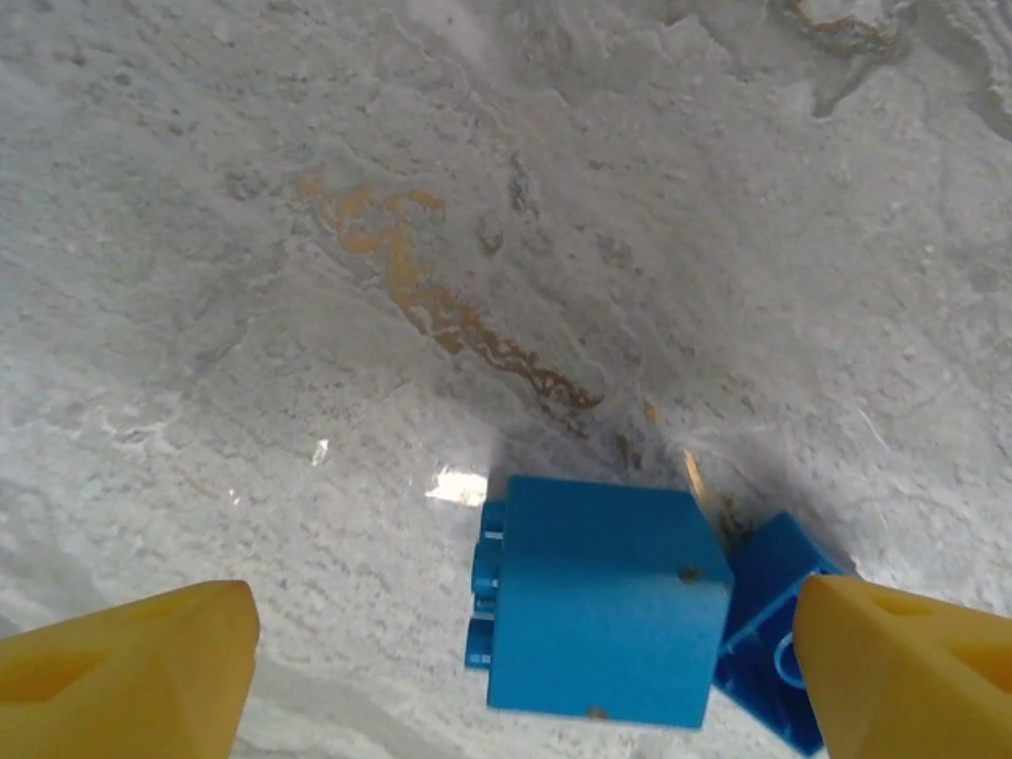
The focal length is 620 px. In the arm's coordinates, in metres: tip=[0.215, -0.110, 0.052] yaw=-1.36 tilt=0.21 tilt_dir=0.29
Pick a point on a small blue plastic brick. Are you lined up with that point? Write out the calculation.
Small blue plastic brick: pixel (603, 584)
Where the gripper would land: (523, 581)
Error right in the image ≈ 0.013 m
Error up in the image ≈ 0.000 m
Image right, in the arm's axes = (cos(yaw), sin(yaw)) = (cos(-1.36), sin(-1.36)) = (0.209, -0.978)
Image up, in the arm's axes = (-sin(yaw), cos(yaw)) = (0.978, 0.209)
Move = error right × image right + error up × image up = 0.013 × (0.209, -0.978) + 0.000 × (0.978, 0.209) = (0.003, -0.013) m
Goal = tip + move = (0.215, -0.110) + (0.003, -0.013) = (0.218, -0.123) m
Distance to move = √(0.003² + (-0.013)²) = 0.013 m
Lined up (within 0.02 m)? 0.013 < 0.02, so yes
